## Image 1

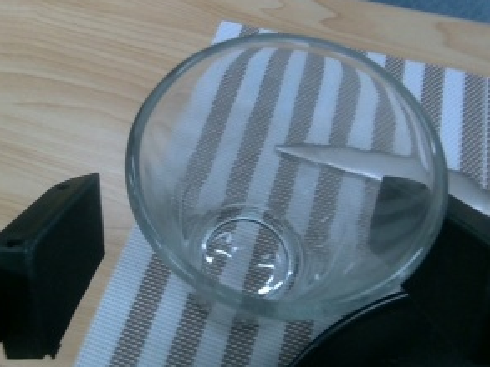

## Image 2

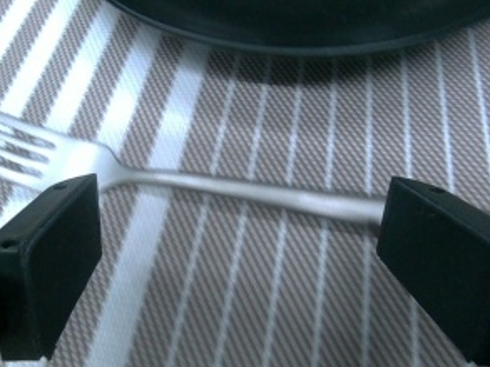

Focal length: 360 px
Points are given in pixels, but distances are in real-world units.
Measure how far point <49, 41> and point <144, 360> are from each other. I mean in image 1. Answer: The vector from point <49, 41> to point <144, 360> has a length of 20.2 centimeters.
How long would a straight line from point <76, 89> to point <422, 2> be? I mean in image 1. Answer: Going straight from point <76, 89> to point <422, 2> covers 122.7 centimeters.
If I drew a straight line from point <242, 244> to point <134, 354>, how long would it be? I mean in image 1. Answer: Point <134, 354> lies at a distance from point <242, 244> of about 6.8 centimeters.
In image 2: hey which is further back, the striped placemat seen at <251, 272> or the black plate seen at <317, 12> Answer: Out of the striped placemat seen at <251, 272> and the black plate seen at <317, 12>, the one further from the camera is the black plate.
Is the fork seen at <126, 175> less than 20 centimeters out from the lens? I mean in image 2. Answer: yes
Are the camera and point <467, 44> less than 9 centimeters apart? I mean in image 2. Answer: no
